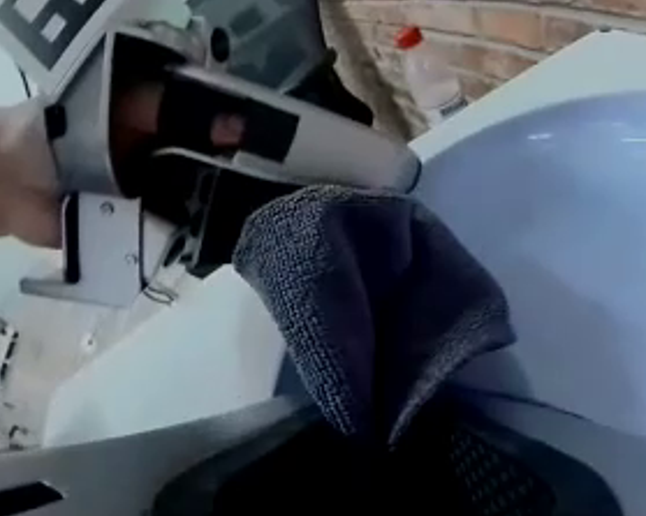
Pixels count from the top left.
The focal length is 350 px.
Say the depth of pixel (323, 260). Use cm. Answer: 9.7
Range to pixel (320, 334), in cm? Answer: 9.0
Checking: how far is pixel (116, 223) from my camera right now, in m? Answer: 0.125
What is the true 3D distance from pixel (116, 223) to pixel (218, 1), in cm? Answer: 104.5
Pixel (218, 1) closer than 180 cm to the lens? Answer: yes
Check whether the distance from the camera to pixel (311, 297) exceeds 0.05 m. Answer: yes
